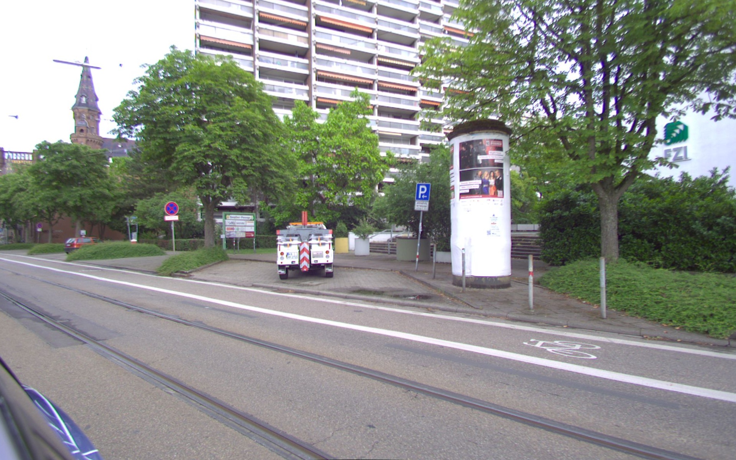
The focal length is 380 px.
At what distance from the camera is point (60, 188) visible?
38.8 meters

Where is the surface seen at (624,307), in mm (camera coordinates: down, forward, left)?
(1411, 7043, -4827)

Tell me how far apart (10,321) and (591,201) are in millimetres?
15641

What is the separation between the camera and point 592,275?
28.2 ft

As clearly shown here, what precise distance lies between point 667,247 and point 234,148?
55.9 feet

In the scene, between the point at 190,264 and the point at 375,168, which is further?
the point at 375,168

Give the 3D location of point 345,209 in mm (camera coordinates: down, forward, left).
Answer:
(-1644, 34054, 1533)

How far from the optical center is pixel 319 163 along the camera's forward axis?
1362 inches

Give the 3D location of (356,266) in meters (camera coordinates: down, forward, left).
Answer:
(1.55, 16.05, 0.25)

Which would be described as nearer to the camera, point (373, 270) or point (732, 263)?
point (732, 263)

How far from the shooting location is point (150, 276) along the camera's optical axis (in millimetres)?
15228

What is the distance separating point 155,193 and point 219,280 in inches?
1287

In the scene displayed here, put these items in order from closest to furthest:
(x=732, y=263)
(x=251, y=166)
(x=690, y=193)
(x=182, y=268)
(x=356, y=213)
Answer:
(x=732, y=263)
(x=690, y=193)
(x=182, y=268)
(x=251, y=166)
(x=356, y=213)

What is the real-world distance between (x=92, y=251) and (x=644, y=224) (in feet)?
100

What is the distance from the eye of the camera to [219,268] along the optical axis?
17647mm

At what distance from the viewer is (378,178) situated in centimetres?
2901

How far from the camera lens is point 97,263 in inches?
874

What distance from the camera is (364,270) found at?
49.9 ft

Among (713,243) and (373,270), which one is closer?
(713,243)

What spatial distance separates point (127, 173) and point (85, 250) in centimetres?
1940

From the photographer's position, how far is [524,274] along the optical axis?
41.0ft

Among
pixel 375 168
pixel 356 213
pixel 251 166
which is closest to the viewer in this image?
pixel 251 166

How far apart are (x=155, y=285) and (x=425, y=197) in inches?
367
